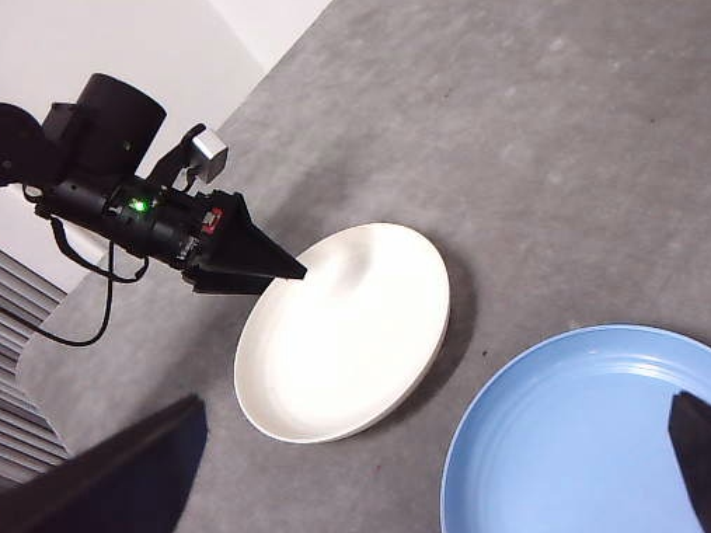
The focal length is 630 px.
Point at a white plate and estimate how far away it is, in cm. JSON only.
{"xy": [340, 341], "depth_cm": 52.6}
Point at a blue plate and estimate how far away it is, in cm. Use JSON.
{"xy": [564, 498], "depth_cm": 37.5}
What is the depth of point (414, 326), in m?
0.490
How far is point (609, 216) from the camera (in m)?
0.488
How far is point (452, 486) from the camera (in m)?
0.395
